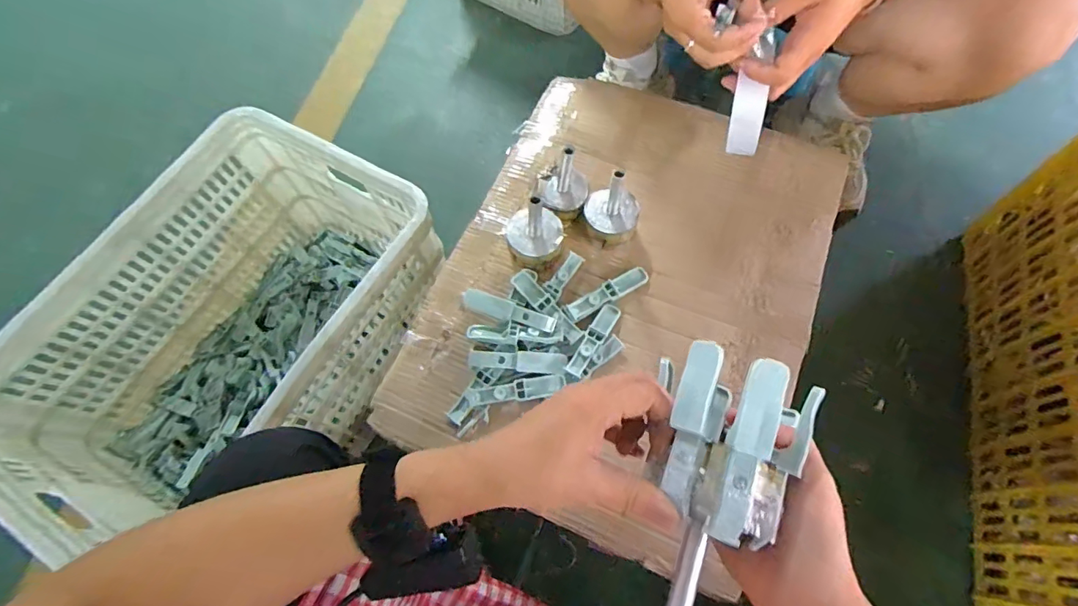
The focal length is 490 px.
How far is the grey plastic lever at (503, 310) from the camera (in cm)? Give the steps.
Endpoints: (461, 296), (556, 325)
Actual span: about 10.4 cm
Span in the image = sqrt((556 - 461)^2 + (325 - 296)^2) = 99 px
Distance = focal length * actual span / span in the image = 490 * 10.4 / 99 = 51.5 cm
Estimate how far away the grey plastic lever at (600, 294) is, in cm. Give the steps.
Endpoints: (566, 316), (646, 271)
Actual span: about 10.2 cm
Span in the image = sqrt((646 - 566)^2 + (316 - 271)^2) = 92 px
Distance = focal length * actual span / span in the image = 490 * 10.2 / 92 = 54.3 cm
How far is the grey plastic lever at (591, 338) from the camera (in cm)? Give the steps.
Endpoints: (621, 312), (572, 380)
Actual span: about 8.9 cm
Span in the image = sqrt((621 - 572)^2 + (380 - 312)^2) = 84 px
Distance = focal length * actual span / span in the image = 490 * 8.9 / 84 = 51.9 cm
